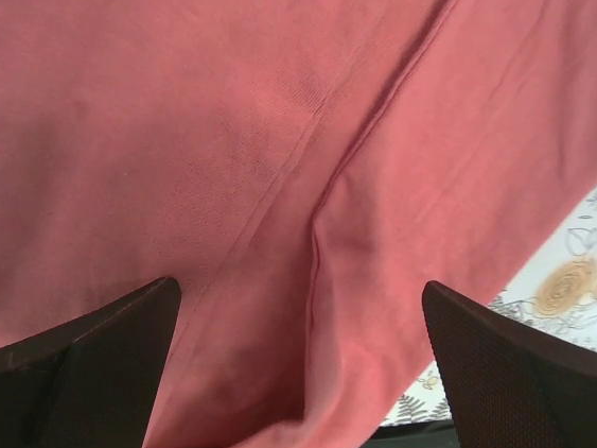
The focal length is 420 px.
For this image, determine the depth of the spot at pixel (253, 380).
(A) 18.6 centimetres (B) 39.5 centimetres (C) 8.8 centimetres
A
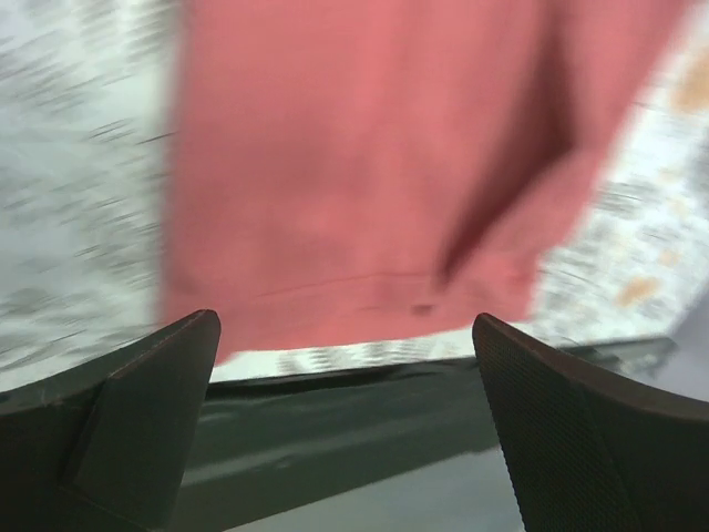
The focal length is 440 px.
For this image, determine the depth of the spot at pixel (651, 24).
(A) 13.7 centimetres (B) 24.2 centimetres
B
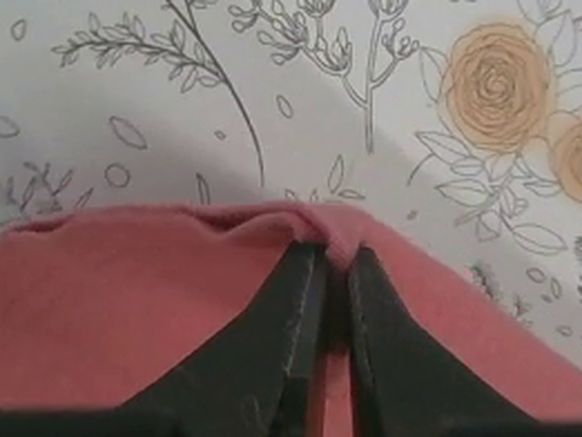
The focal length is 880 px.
For this image, determine the depth of the spot at pixel (88, 364).
(A) 22.0 centimetres (B) 15.1 centimetres
A
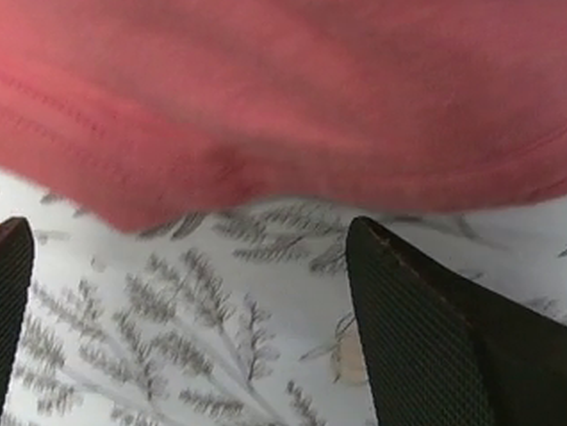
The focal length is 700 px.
For this image, determine the depth of the spot at pixel (86, 75).
(A) 15.9 centimetres (B) 8.4 centimetres (C) 4.4 centimetres
A
